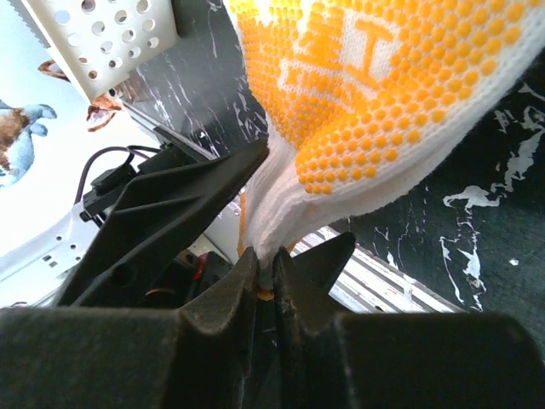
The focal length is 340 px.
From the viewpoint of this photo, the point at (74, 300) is 5in away.
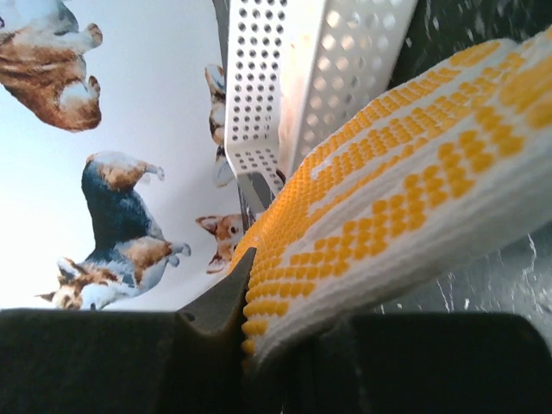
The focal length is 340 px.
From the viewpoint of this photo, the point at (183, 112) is 31in away.
